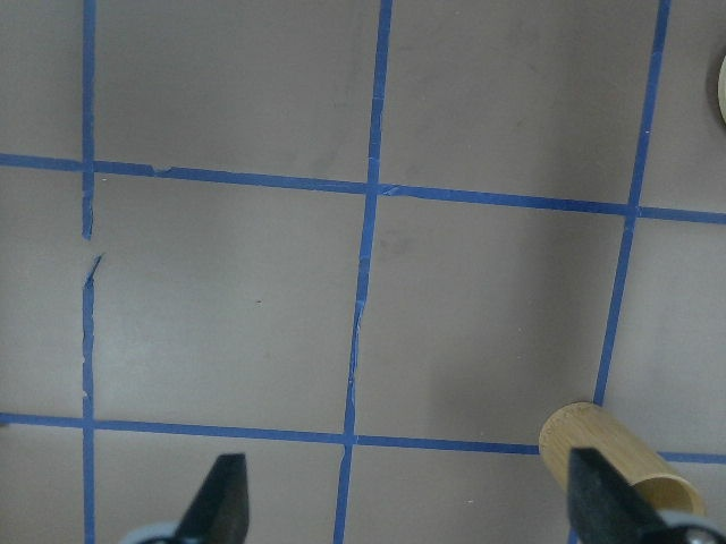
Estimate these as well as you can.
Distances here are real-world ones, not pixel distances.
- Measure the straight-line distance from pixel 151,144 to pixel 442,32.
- 26.5 cm
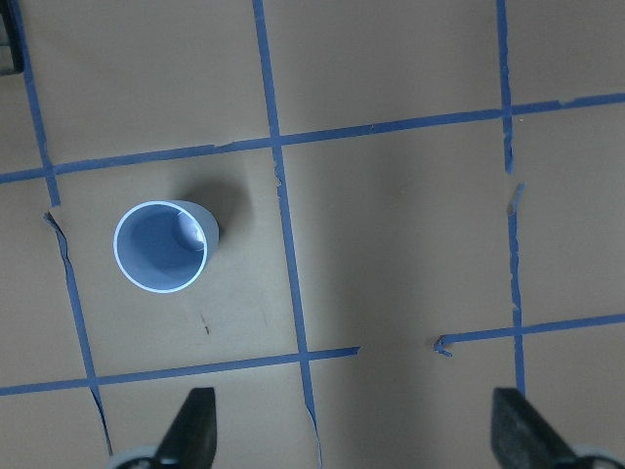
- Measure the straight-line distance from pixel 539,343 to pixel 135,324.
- 45.0 cm
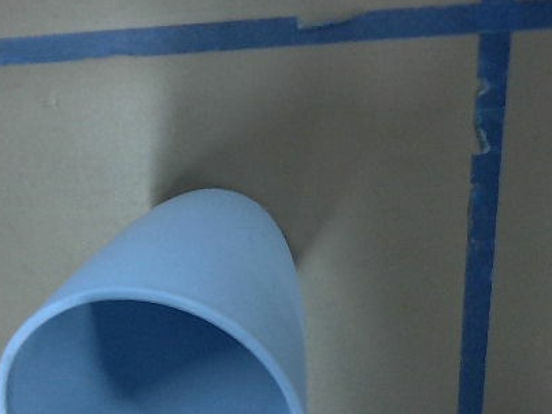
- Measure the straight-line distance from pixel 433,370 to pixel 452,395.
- 1.5 cm
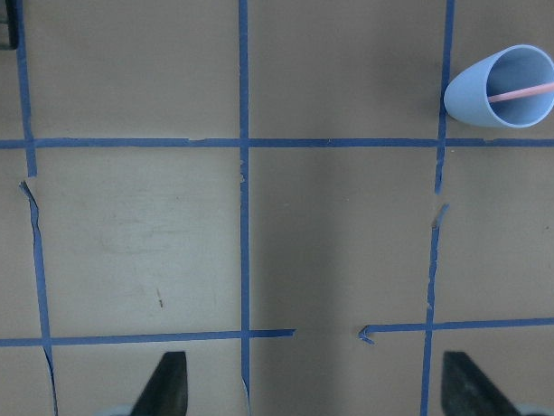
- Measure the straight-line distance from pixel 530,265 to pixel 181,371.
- 54.8 cm
